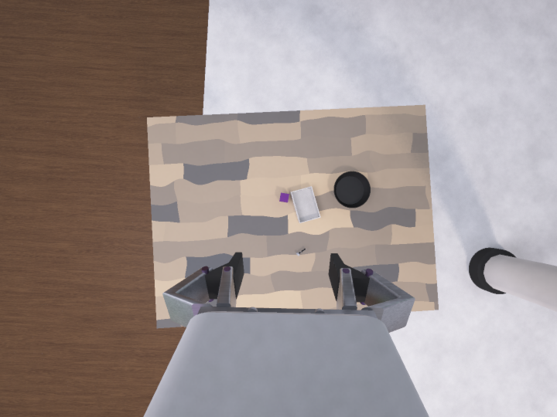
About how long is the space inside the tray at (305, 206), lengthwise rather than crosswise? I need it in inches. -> 2.4 inches
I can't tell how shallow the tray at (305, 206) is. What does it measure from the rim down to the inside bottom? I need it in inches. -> 0.4 inches
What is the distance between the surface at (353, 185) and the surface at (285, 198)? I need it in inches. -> 5.6 inches
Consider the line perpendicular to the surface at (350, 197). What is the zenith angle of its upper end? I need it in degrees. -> 0°
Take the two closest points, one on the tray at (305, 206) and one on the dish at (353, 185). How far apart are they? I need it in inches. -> 1.5 inches
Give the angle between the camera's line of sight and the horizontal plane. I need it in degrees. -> 89°
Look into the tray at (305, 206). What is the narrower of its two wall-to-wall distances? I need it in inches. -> 1.6 inches
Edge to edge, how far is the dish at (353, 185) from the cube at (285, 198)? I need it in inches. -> 3.5 inches
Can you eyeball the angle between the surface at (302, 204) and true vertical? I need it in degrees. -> 90°
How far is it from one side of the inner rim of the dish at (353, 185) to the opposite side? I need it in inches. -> 2.8 inches
